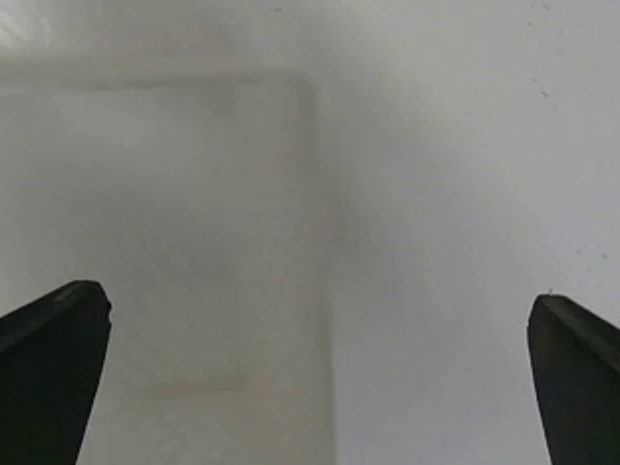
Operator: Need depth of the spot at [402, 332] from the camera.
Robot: Around 29.6 cm.
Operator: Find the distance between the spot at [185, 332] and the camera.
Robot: Depth: 27.1 cm.
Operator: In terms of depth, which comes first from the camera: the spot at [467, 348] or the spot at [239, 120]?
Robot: Looks like the spot at [239, 120].
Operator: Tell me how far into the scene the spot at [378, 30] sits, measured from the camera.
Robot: Its depth is about 26.4 cm.
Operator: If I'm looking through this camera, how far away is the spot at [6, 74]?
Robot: Somewhere near 23.4 cm.
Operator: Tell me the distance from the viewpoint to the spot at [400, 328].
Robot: About 29.6 cm.
